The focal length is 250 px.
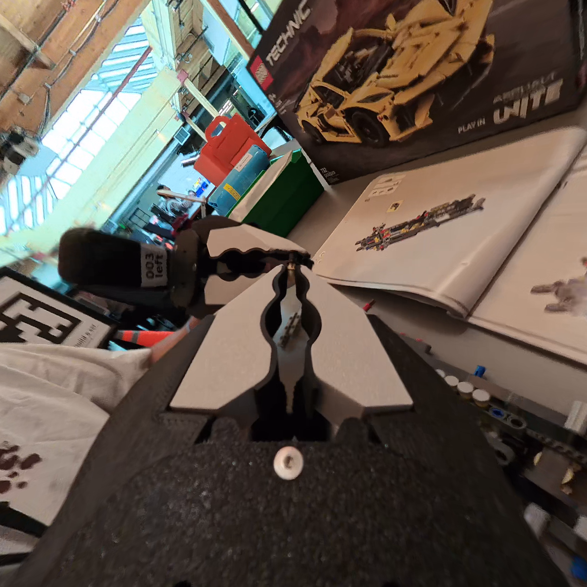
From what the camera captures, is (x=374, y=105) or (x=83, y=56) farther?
(x=83, y=56)

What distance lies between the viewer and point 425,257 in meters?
0.241

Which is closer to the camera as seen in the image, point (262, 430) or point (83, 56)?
point (262, 430)

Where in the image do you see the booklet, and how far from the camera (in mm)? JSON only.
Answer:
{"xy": [429, 222], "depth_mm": 276}

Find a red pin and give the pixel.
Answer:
[367, 306]

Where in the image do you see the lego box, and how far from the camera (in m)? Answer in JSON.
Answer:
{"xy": [413, 79], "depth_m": 0.295}

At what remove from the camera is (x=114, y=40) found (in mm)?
3681

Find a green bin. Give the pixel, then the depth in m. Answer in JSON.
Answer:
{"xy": [279, 193], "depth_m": 0.525}

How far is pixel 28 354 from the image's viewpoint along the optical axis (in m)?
0.328

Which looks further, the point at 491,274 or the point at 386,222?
the point at 386,222

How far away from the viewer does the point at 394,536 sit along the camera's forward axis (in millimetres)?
41

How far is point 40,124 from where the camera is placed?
143.43 inches

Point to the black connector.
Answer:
(304, 259)

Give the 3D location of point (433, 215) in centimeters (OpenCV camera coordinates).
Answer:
(15.9, -8.9, 28.0)

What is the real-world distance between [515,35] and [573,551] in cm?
37.5

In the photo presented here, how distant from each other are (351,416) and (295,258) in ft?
0.341

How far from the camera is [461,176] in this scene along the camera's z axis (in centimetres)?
28.6

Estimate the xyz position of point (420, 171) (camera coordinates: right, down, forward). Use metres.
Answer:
(0.182, -0.175, 0.355)

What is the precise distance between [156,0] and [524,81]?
6.709 m

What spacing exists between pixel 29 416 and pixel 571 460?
1.504 ft

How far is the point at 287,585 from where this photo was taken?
0.036 meters

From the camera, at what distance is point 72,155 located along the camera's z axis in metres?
4.976
